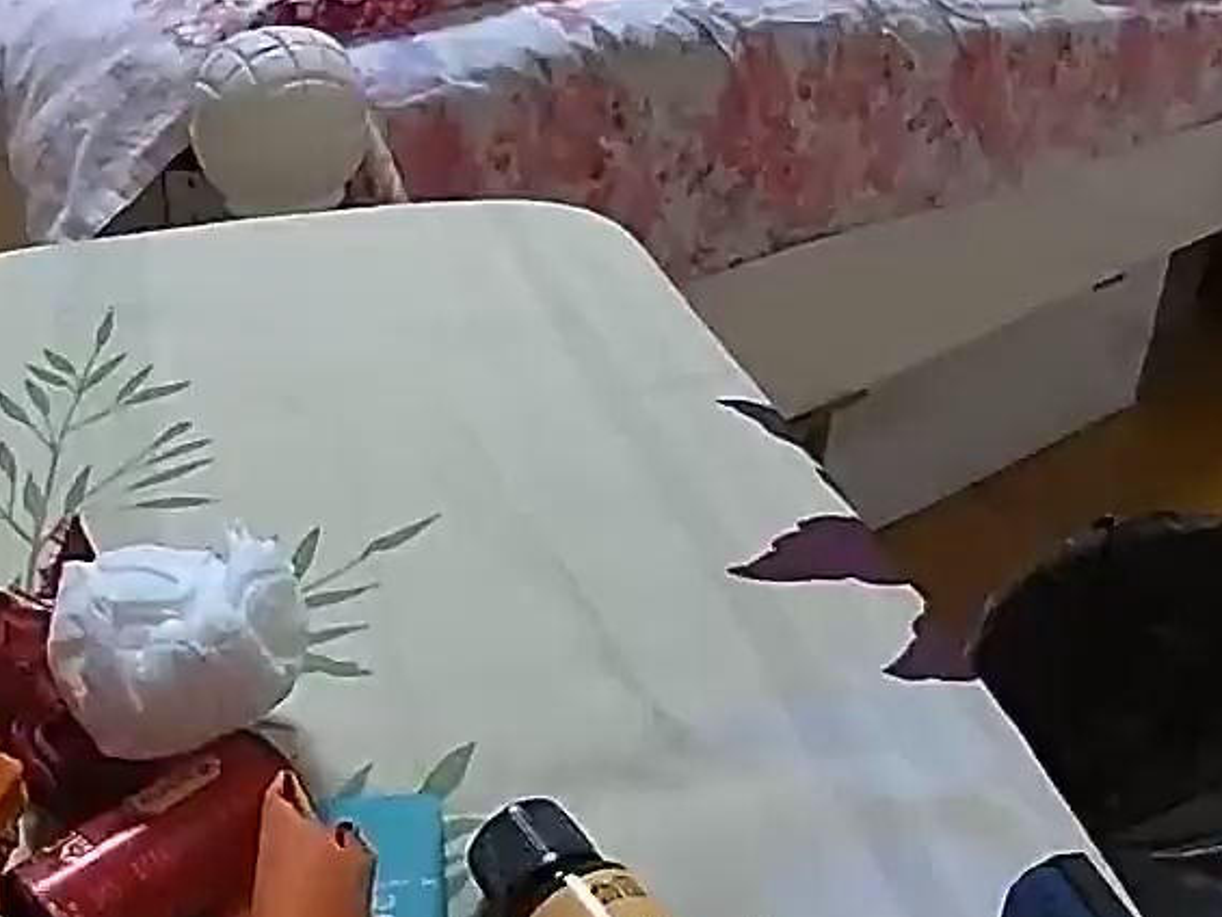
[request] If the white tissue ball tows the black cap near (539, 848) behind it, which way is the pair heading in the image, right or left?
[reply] Left.
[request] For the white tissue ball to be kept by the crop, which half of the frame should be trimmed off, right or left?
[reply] Right.
